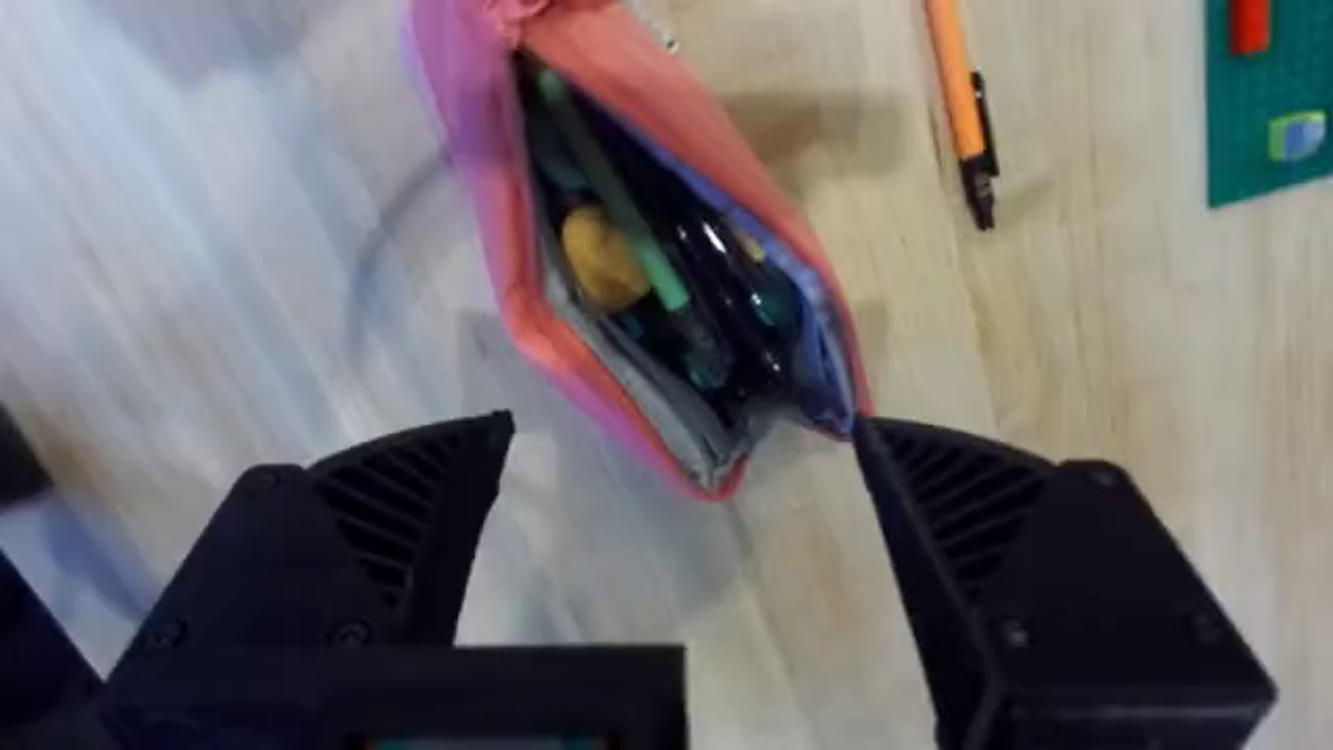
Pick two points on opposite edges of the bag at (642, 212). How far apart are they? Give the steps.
True size ≈ 9.3 cm
Edges: (494, 286), (755, 156)
Apparent size = √((755 - 494)² + (286 - 156)²) = 292 px
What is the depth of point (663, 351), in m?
0.310
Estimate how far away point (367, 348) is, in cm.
32.8
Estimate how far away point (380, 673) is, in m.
0.101
